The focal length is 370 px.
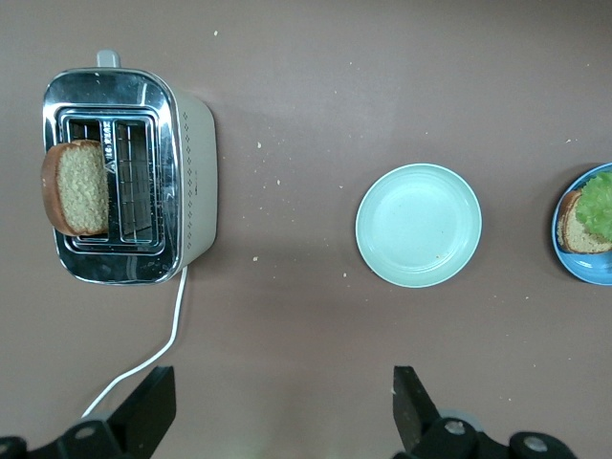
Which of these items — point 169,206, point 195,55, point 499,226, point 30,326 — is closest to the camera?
point 169,206

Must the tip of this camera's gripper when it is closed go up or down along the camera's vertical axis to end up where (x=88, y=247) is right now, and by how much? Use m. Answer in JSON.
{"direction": "up", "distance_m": 0.046}

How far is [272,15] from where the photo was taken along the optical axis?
0.549 meters

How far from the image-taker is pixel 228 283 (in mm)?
626

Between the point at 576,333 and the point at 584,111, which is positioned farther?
the point at 576,333

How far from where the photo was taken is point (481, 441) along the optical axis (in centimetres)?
10.0

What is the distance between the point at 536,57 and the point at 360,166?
30.6 cm

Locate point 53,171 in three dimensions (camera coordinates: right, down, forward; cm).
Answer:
(-25.9, -6.3, 37.2)

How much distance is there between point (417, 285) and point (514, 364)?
0.238 meters

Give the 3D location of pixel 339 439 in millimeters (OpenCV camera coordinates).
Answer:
(57, 378, 677)

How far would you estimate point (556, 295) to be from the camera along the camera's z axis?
0.618 m

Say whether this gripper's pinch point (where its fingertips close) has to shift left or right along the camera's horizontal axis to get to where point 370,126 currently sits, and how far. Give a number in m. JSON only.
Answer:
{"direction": "right", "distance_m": 0.106}

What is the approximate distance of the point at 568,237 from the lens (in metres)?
0.569

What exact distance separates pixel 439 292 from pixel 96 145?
540mm

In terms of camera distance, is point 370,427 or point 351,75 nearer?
point 351,75

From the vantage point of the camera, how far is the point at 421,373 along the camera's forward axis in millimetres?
649

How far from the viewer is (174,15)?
1.808ft

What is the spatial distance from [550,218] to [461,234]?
14.9cm

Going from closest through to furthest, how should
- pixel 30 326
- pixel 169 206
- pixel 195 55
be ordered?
pixel 169 206, pixel 195 55, pixel 30 326

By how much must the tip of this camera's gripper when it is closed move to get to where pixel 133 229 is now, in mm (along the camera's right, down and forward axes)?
(-197, -67, 273)

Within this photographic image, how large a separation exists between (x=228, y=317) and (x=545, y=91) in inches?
24.47

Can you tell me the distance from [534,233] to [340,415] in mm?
456

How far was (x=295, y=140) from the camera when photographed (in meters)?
0.581

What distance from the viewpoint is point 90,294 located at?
24.97 inches

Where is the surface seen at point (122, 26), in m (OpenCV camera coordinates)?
(-0.281, -0.313, 0.555)

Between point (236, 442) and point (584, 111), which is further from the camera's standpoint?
point (236, 442)

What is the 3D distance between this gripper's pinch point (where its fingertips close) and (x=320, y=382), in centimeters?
53.3
